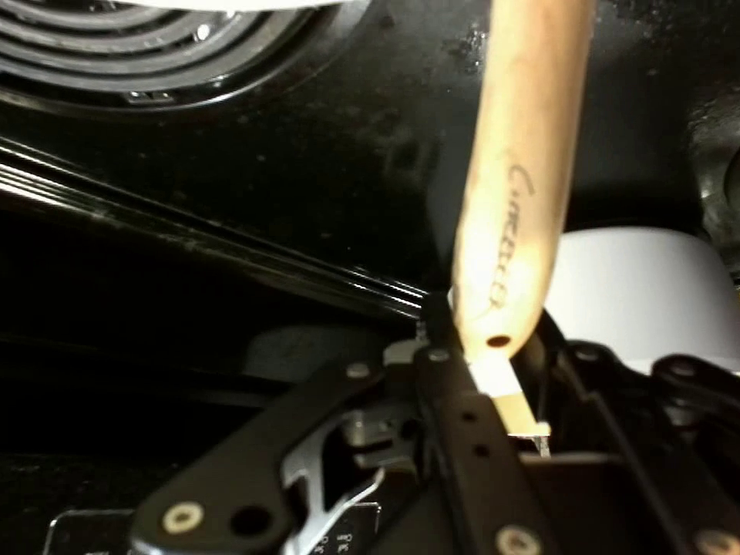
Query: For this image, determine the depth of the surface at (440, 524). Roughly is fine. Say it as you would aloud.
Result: Eighty-two millimetres
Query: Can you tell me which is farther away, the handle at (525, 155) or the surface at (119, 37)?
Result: The surface at (119, 37)
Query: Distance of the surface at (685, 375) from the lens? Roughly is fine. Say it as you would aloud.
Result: One hundred seventeen millimetres
